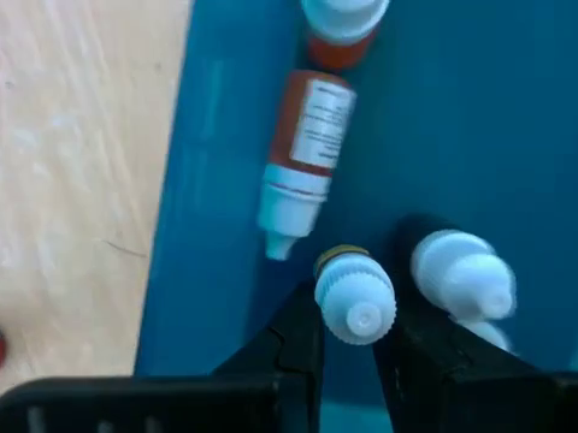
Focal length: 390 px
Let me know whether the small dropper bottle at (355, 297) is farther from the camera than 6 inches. no
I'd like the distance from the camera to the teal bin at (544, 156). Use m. 0.113 meters
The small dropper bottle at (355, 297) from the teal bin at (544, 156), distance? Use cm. 8.1 centimeters
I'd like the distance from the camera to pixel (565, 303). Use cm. 12.0 centimeters
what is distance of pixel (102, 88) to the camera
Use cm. 11.2 centimeters
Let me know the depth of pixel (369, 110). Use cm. 11.3 centimeters
